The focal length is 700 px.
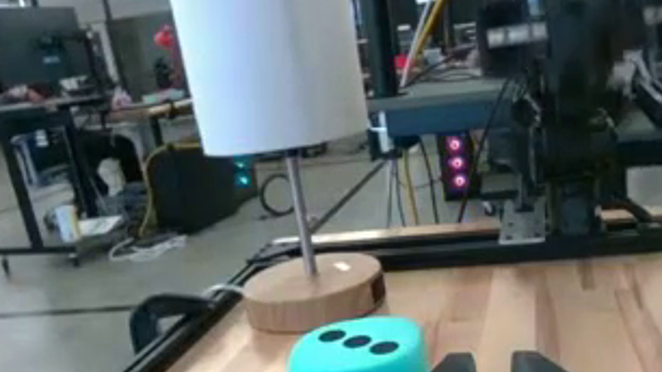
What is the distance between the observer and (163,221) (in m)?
4.26

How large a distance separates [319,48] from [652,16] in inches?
10.57

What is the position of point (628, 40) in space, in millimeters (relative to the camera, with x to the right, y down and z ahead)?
(234, -116, 537)

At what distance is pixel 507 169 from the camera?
30.21 inches

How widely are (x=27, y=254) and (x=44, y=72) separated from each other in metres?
1.07

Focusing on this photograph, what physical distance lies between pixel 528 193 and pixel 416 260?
5.76 inches

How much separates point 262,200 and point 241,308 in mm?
3591

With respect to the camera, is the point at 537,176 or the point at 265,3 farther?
the point at 537,176

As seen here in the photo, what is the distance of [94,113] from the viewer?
4280 mm

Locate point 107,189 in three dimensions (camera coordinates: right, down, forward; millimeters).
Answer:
(-1285, 31, 4324)

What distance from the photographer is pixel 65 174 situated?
414.8 cm

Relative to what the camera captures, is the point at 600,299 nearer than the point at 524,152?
Yes

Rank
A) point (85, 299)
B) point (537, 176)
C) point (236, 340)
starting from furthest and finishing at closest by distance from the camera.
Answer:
point (85, 299)
point (537, 176)
point (236, 340)

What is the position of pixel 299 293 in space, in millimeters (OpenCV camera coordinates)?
(-28, 101, 661)

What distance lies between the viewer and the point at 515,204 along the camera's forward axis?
30.83 inches

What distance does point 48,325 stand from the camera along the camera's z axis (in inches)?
127.20

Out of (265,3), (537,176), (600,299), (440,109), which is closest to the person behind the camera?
(265,3)

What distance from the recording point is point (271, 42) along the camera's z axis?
55.5 cm

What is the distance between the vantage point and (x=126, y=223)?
4.22 m

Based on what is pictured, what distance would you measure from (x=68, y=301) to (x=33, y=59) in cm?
162.2

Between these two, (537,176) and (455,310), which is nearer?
(455,310)

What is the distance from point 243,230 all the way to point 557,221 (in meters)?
3.60

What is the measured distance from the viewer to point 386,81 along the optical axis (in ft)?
3.31
